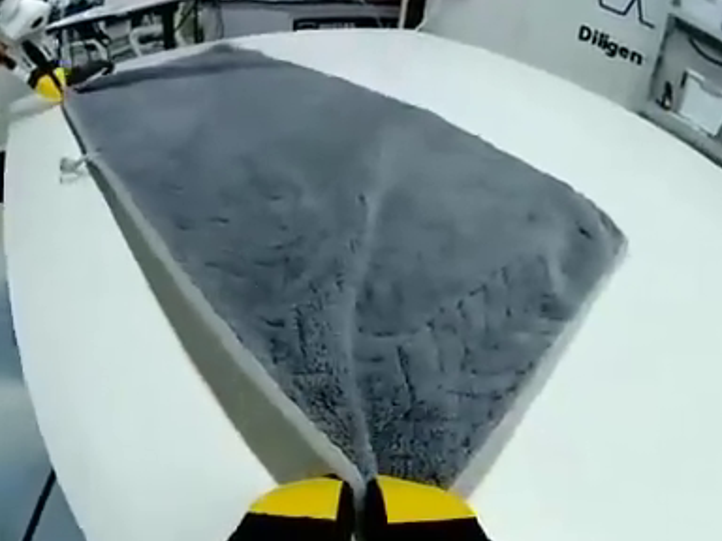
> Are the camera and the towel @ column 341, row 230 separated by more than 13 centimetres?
Yes.
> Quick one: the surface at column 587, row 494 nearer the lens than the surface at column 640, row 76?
Yes.
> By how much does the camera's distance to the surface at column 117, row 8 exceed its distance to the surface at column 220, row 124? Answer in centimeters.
24.4
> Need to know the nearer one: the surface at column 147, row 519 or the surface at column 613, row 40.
surface at column 147, row 519
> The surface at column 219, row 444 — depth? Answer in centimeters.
13.4
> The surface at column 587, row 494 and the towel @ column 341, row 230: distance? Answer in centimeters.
17.8
